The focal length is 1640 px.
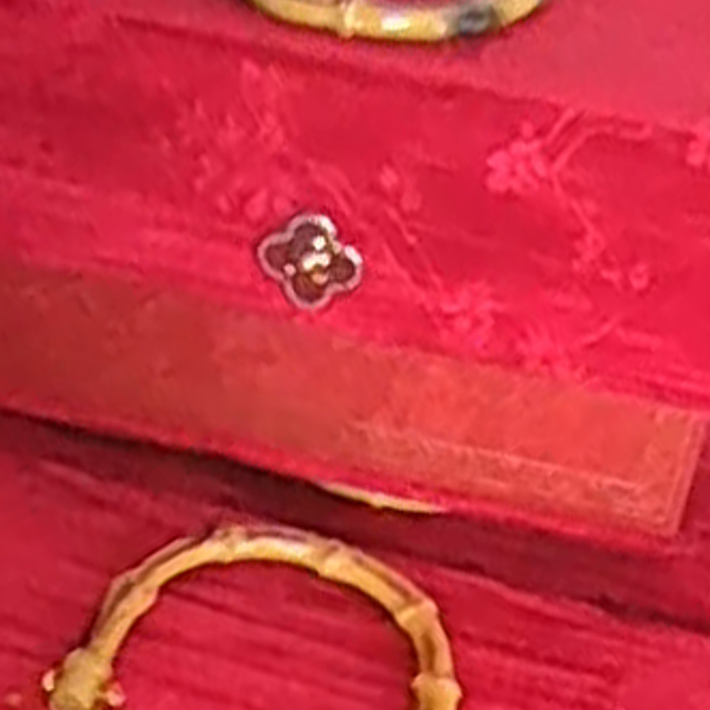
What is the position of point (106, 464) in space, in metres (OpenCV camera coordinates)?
(-0.092, 0.041, 0.615)

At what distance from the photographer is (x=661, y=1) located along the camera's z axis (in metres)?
0.568

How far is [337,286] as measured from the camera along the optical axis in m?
0.565

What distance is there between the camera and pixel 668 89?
1.714 ft

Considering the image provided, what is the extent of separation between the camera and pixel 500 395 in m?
0.581

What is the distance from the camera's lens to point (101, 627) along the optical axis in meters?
0.548

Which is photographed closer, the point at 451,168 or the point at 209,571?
the point at 451,168

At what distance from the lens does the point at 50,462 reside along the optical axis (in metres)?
0.615

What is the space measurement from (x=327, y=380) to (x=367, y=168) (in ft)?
0.290

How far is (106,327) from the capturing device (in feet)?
1.962

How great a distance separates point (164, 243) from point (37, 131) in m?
0.055

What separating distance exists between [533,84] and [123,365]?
0.201m

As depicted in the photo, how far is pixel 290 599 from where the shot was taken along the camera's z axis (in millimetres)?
583

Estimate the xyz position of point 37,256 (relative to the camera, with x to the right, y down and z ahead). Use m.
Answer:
(-0.110, -0.034, 0.586)

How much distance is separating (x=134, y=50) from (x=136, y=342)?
4.82 inches

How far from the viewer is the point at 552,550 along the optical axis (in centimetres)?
61.0

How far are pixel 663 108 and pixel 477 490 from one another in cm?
16.7

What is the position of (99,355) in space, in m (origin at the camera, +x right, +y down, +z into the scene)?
(-0.094, 0.001, 0.612)

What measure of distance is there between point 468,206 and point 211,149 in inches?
3.41
